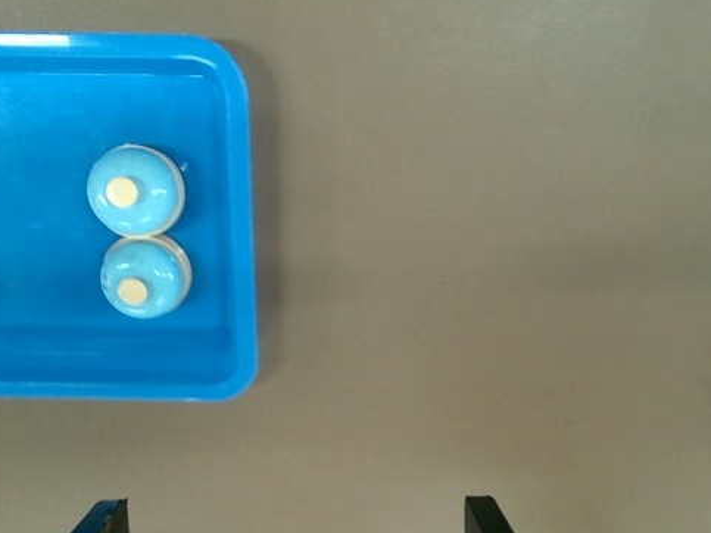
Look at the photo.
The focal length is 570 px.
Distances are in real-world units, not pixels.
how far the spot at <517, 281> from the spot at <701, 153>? ~15.4cm
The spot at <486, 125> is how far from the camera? ~40.7cm
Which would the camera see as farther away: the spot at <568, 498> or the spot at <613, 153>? The spot at <568, 498>
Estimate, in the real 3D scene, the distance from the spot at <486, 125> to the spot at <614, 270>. ~15.2cm
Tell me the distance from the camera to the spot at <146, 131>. ~40.0cm
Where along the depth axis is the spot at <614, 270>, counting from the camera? ~44.4cm
